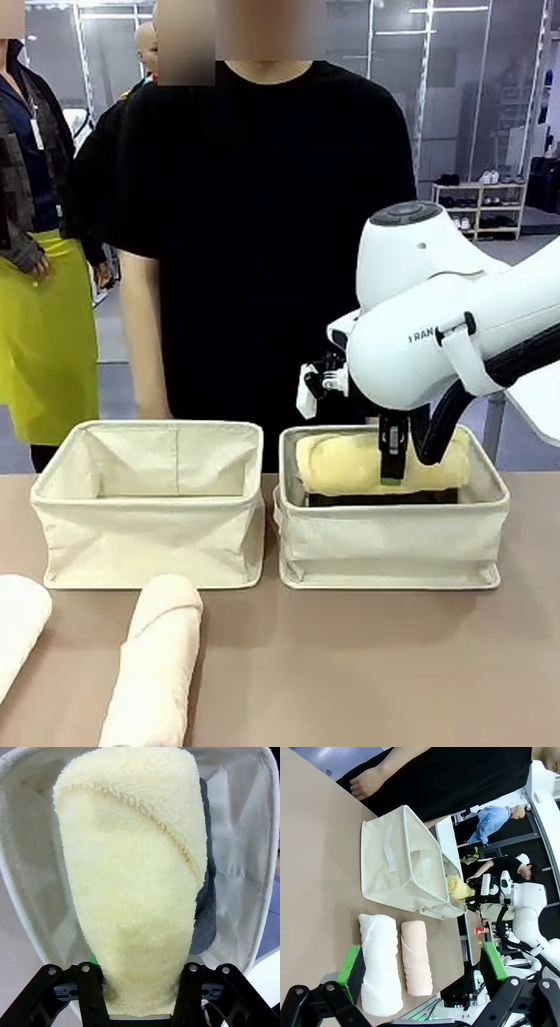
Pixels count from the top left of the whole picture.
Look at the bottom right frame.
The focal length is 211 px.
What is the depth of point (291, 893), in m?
0.305
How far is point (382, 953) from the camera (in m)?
0.400
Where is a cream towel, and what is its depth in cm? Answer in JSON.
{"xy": [415, 957], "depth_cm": 55.3}
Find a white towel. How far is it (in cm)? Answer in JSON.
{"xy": [380, 963], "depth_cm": 38.8}
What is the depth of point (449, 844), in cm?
156.5
